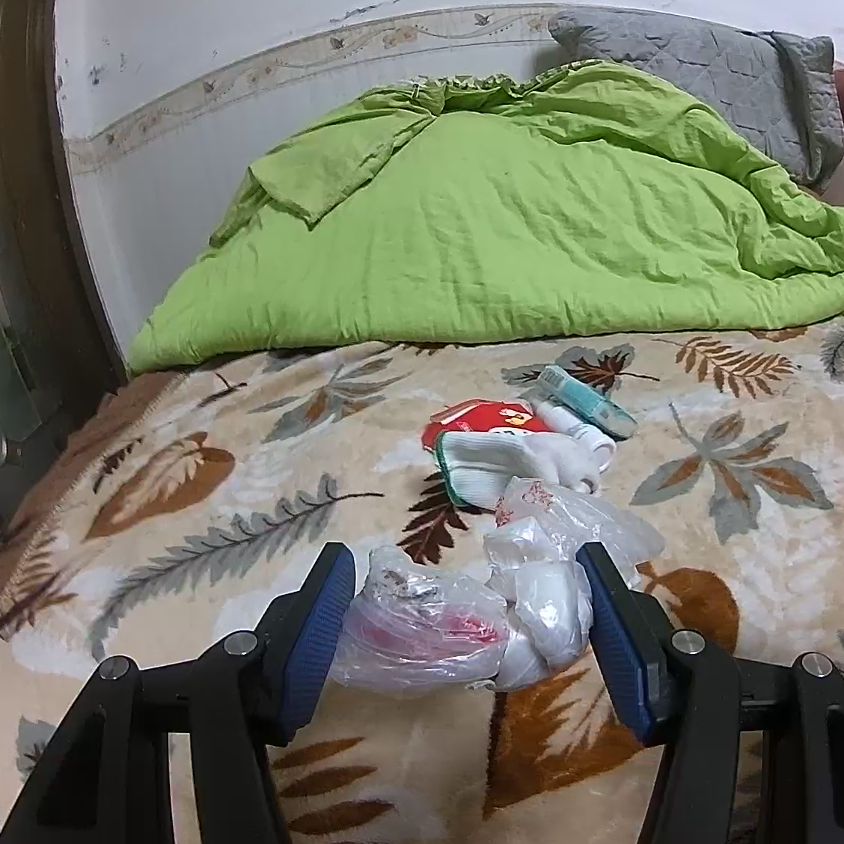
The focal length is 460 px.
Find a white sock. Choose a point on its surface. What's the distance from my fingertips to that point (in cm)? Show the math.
Where the fingertips would meet: at (464, 552), depth ~ 13.1 cm
White sock: at (477, 465), depth ~ 27.9 cm
Forward = object depth - fingertip depth = 27.9 - 13.1 = 14.8 cm
Right of the fingertips ~ 0.8 cm
Down from the fingertips ~ -1.5 cm
Straight-line distance = sqrt(forward**2 + right**2 + down**2) = sqrt(14.8**2 + 0.8**2 + (-1.5)**2) = 14.9 cm
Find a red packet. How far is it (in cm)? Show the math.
Pixel: (477, 415)
Edges: (424, 429), (532, 411)
Apparent size = sqrt((532 - 424)**2 + (429 - 411)**2) = 109 px
Actual size ~ 8.8 cm
Distance from the camera = focal length * actual size / apparent size = 460 * 8.8 / 109 = 37.1 cm
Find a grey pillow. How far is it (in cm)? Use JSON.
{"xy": [781, 118], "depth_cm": 62.7}
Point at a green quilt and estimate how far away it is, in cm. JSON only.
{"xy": [586, 199], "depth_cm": 58.3}
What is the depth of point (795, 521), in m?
0.246
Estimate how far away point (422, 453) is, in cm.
35.7
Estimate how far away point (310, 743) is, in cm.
16.7
